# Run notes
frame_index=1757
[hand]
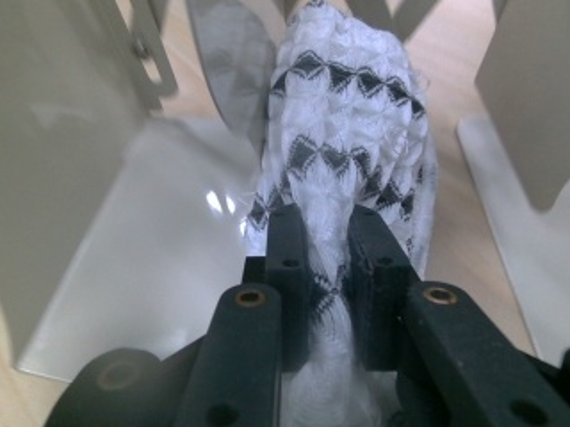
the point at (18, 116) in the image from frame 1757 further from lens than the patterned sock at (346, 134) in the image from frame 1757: Yes.
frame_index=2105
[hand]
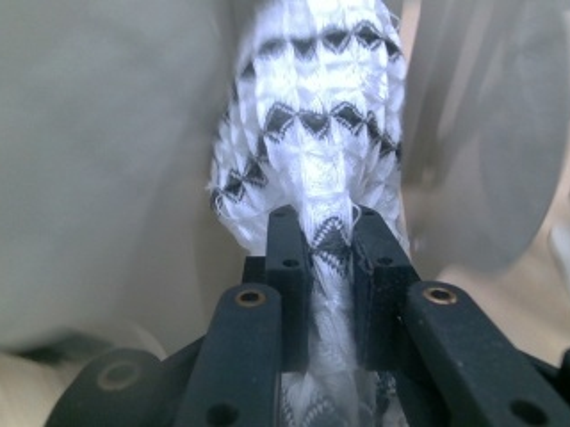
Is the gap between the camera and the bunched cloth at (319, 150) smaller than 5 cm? No.
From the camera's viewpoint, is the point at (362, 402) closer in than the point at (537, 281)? Yes.
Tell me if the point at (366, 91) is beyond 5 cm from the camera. Yes.
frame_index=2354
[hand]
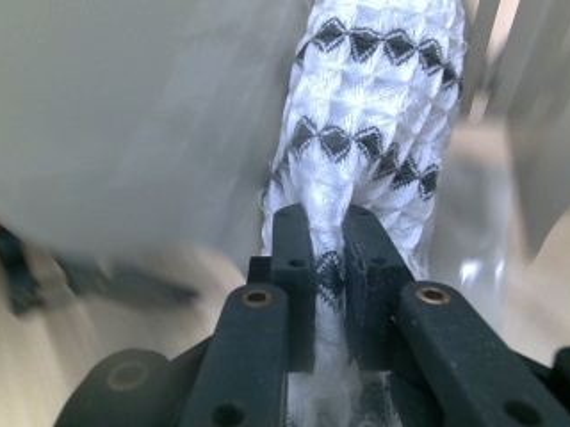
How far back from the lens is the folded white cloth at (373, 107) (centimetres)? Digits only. 11.3
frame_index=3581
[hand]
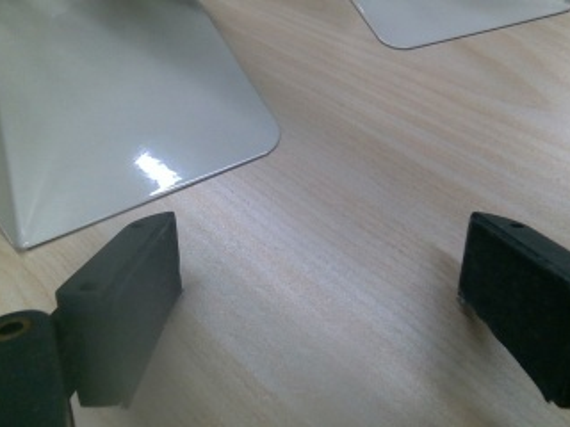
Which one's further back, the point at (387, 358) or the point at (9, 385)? point at (387, 358)
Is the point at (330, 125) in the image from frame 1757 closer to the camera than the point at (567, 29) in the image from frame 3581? Yes.
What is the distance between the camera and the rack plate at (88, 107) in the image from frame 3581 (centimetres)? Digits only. 13.7
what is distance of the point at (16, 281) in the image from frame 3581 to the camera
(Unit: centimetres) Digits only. 10.5
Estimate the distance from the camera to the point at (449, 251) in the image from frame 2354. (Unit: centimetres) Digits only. 17.8
